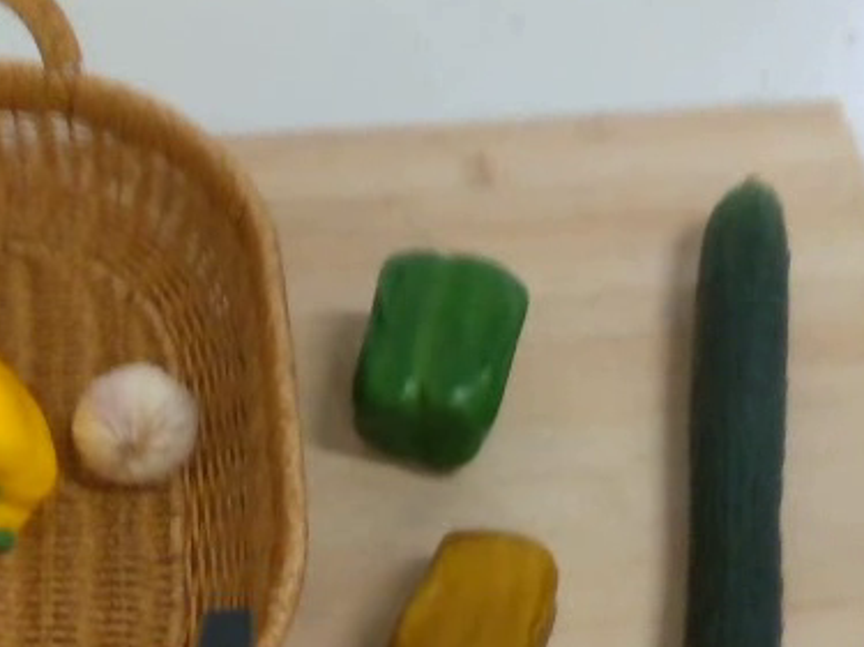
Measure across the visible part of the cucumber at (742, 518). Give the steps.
Real size ≈ 3.4 cm
Endpoints: (689, 517), (779, 520)
Apparent size = sqrt((779 - 689)^2 + (520 - 517)^2) = 90 px
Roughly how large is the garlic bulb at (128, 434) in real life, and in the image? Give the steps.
Real size ≈ 4.8 cm
Endpoints: (99, 474), (172, 376)
Apparent size = sqrt((172 - 99)^2 + (474 - 376)^2) = 122 px
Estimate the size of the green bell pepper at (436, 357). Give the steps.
Real size ≈ 8.7 cm
Endpoints: (410, 459), (463, 254)
Apparent size = sqrt((463 - 410)^2 + (459 - 254)^2) = 212 px
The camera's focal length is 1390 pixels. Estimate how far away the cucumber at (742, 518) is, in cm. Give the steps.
Distance = focal length * real size / apparent size = 1390 * 3.4 / 90 = 52.5 cm
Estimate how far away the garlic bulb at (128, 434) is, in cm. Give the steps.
Distance = focal length * real size / apparent size = 1390 * 4.8 / 122 = 54.7 cm
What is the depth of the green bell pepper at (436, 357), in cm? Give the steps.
Distance = focal length * real size / apparent size = 1390 * 8.7 / 212 = 57.0 cm
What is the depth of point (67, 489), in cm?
56.6
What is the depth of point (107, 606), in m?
0.537
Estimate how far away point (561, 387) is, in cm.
60.9
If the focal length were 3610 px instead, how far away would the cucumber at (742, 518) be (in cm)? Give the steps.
Distance = focal length * real size / apparent size = 3610 * 3.4 / 90 = 136.4 cm
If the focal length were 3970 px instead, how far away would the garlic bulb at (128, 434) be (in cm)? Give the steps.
Distance = focal length * real size / apparent size = 3970 * 4.8 / 122 = 156.2 cm
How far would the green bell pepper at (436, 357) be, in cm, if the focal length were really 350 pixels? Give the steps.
Distance = focal length * real size / apparent size = 350 * 8.7 / 212 = 14.4 cm
